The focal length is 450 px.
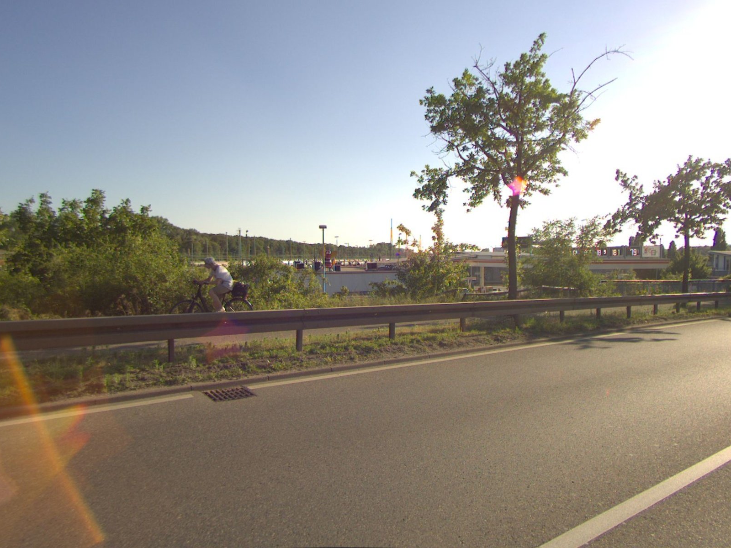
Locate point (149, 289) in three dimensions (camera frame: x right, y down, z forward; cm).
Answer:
(-459, 31, 935)

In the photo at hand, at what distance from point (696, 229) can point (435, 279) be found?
1197 centimetres

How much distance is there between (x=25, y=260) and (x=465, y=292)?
1295cm

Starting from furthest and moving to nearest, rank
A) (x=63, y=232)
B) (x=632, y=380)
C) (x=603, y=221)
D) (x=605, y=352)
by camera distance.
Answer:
(x=603, y=221), (x=63, y=232), (x=605, y=352), (x=632, y=380)

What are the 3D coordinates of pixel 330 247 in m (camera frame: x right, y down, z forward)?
(-3.21, -2.25, 40.43)

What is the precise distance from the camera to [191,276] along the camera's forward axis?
10.2m

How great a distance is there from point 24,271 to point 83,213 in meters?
3.51

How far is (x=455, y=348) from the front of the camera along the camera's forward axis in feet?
27.0

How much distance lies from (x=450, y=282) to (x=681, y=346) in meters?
7.91

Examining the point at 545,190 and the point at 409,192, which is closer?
the point at 545,190

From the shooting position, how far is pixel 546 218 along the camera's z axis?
790 inches

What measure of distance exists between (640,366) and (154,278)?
933 centimetres

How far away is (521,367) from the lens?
22.6ft

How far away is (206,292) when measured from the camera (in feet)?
29.3

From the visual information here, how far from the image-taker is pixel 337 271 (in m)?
39.6

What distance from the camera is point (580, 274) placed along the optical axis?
67.9ft

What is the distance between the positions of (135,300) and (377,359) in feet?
18.6

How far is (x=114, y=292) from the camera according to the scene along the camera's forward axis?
30.8ft

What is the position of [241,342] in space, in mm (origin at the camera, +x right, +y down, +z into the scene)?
(-2194, 1161, 7850)

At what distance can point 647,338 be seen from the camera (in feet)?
34.0

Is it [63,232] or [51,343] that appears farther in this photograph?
[63,232]

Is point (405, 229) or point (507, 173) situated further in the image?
point (405, 229)

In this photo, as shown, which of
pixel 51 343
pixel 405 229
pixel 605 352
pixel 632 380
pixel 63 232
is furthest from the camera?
pixel 405 229
